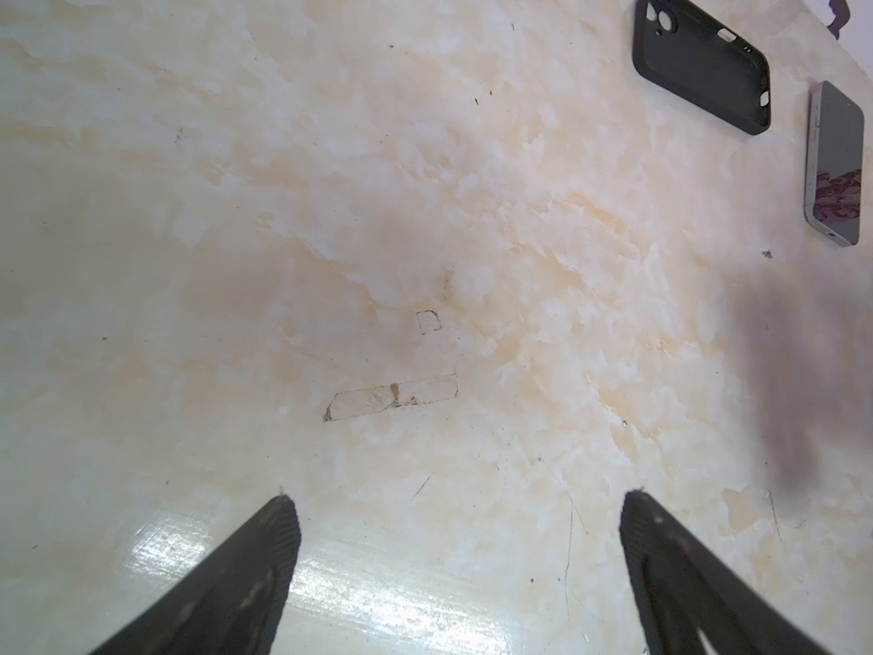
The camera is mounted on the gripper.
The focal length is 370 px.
how far sideways is the empty black phone case at pixel [699, 64] from the tool tip
[centimeters]
Answer:
right 20.7 cm
If we only count the gripper's forward direction, how far is the empty black phone case at pixel [699, 64] from the fingertips? [centimeters]
Answer:
~29.7 cm
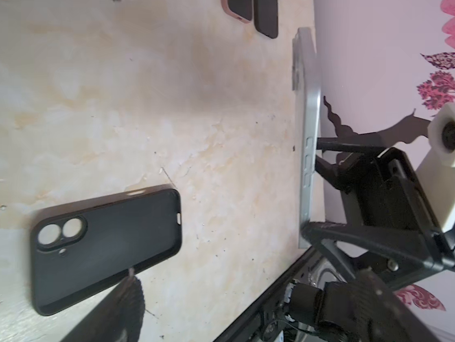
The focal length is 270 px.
how far sideways is the phone at pixel [309, 140] from the tool tip
[centimeters]
Answer:
right 3.6 cm
If we only count the gripper's forward direction, how far is the case at pixel [105, 246] from the fingertips? [centimeters]
Answer:
~13.3 cm
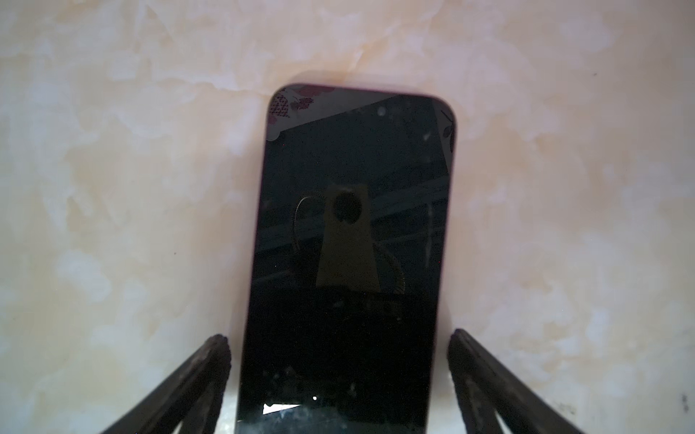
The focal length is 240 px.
how far sideways is the purple phone at pixel [350, 244] from the tool tip
[centimeters]
Answer:
right 0.6 cm
If we only count the gripper's forward direction, how far is the purple phone at pixel [350, 244] from the fingertips? [centimeters]
Answer:
~1.4 cm
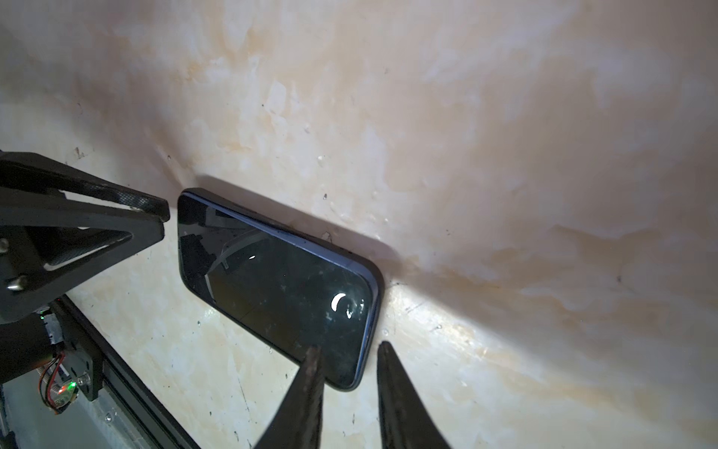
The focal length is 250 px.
how far sideways is the phone at pixel [272, 283] from the tool tip
[centimeters]
Answer:
left 4.4 cm
If we only count the gripper's forward direction, how far is the phone at pixel [272, 283] from the fingertips? [centimeters]
Answer:
~5.5 cm
